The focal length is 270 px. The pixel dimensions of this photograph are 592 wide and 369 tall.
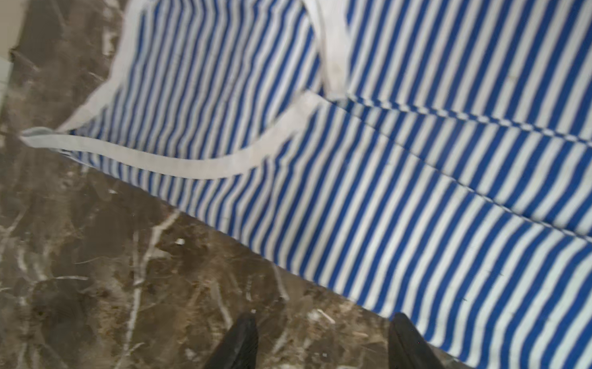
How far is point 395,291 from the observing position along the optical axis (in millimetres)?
151

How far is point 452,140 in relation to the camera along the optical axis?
0.13m

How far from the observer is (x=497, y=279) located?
131 millimetres

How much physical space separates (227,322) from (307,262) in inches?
3.19

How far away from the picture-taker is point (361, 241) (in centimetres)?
15.5

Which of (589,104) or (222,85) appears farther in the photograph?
(222,85)

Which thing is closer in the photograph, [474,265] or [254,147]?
[474,265]

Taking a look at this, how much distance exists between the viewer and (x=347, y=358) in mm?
171

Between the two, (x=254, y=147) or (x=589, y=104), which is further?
(x=254, y=147)

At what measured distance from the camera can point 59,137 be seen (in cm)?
24.0

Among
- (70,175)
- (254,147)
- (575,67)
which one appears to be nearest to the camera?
(575,67)

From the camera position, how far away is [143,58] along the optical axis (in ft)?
0.67

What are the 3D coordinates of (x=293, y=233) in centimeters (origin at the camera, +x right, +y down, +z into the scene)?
(-0.1, 2.9, 17.1)

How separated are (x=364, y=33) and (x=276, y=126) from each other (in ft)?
0.23

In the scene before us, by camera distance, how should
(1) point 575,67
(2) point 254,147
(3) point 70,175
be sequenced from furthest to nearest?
(3) point 70,175 > (2) point 254,147 > (1) point 575,67

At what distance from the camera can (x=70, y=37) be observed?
0.23 meters

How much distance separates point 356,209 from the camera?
0.505 ft

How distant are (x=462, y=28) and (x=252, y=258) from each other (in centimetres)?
17.7

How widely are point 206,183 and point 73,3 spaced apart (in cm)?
17.5

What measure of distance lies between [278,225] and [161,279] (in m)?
0.11

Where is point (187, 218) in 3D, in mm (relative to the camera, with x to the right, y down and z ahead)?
(-78, 23, 206)

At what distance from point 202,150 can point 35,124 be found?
6.97 inches

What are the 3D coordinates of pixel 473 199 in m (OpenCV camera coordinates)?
(0.092, 0.007, 0.130)
